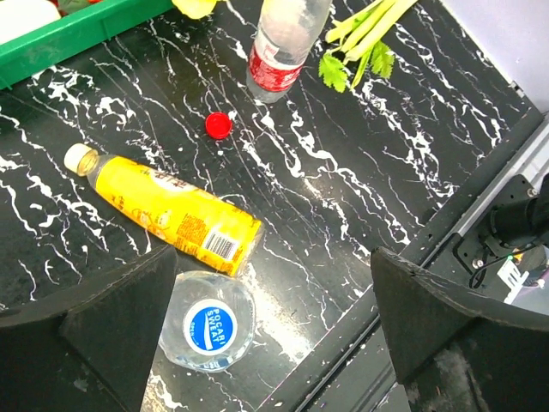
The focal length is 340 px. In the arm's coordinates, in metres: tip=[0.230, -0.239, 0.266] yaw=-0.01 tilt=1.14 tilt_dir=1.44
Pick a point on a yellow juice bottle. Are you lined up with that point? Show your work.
Yellow juice bottle: pixel (204, 227)
Where the gripper would land if lowered straight down: (215, 280)
Offset right in the image ≈ -0.020 m
Offset up in the image ≈ 0.049 m
Image right, in the arm's axes = (cos(yaw), sin(yaw)) = (cos(-0.01), sin(-0.01)) = (1.000, -0.010)
Image up, in the arm's axes = (-sin(yaw), cos(yaw)) = (0.010, 1.000)
Move = offset right × image right + offset up × image up = -0.020 × (1.000, -0.010) + 0.049 × (0.010, 1.000) = (-0.020, 0.049) m
New position = tip + move = (0.230, -0.239) + (-0.020, 0.049) = (0.210, -0.190) m
Length of the move = √((-0.020)² + 0.049²) = 0.053 m
Lined up (within 0.02 m)? 0.053 ≥ 0.02, so no
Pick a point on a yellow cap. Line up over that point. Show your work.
Yellow cap: pixel (79, 150)
Where the gripper would land if lowered straight down: (215, 280)
Offset right in the image ≈ -0.153 m
Offset up in the image ≈ 0.126 m
Image right, in the arm's axes = (cos(yaw), sin(yaw)) = (cos(-0.01), sin(-0.01)) = (1.000, -0.010)
Image up, in the arm's axes = (-sin(yaw), cos(yaw)) = (0.010, 1.000)
Move = offset right × image right + offset up × image up = -0.153 × (1.000, -0.010) + 0.126 × (0.010, 1.000) = (-0.152, 0.128) m
New position = tip + move = (0.230, -0.239) + (-0.152, 0.128) = (0.078, -0.111) m
Length of the move = √((-0.152)² + 0.128²) = 0.199 m
Lined up before the move (within 0.02 m)? 0.199 ≥ 0.02, so no
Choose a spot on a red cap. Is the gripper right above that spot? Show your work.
Red cap: pixel (218, 122)
Where the gripper would land if lowered straight down: (215, 280)
Offset right in the image ≈ -0.010 m
Offset up in the image ≈ 0.195 m
Image right, in the arm's axes = (cos(yaw), sin(yaw)) = (cos(-0.01), sin(-0.01)) = (1.000, -0.010)
Image up, in the arm's axes = (-sin(yaw), cos(yaw)) = (0.010, 1.000)
Move = offset right × image right + offset up × image up = -0.010 × (1.000, -0.010) + 0.195 × (0.010, 1.000) = (-0.008, 0.195) m
New position = tip + move = (0.230, -0.239) + (-0.008, 0.195) = (0.222, -0.044) m
Length of the move = √((-0.008)² + 0.195²) = 0.195 m
Lined up (within 0.02 m)? 0.195 ≥ 0.02, so no
